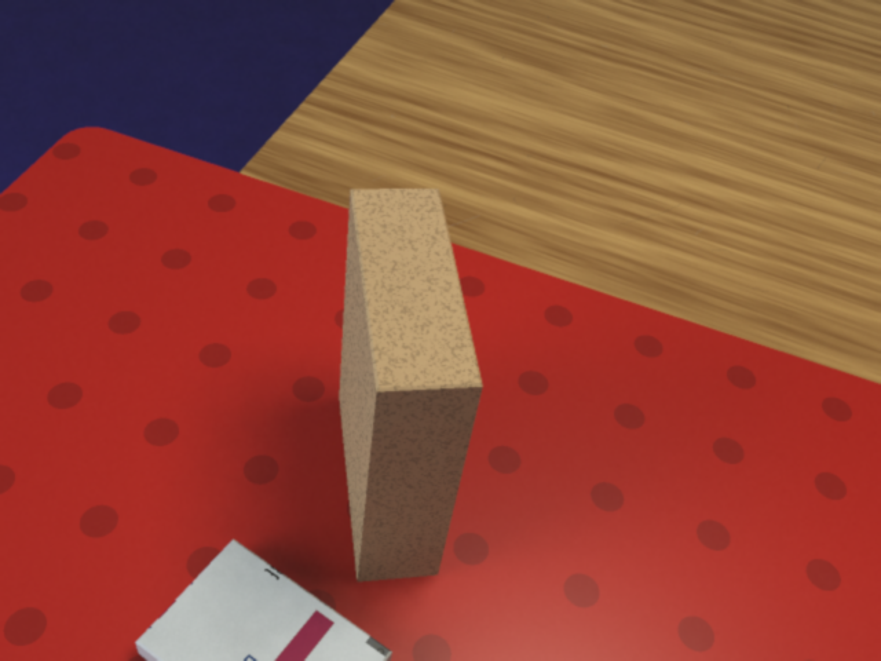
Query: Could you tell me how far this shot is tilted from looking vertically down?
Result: 42 degrees.
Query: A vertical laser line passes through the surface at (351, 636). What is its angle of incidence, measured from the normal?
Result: 1 degree.
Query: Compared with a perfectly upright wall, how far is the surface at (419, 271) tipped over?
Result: 90 degrees.
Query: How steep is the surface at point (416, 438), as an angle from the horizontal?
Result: 90 degrees.
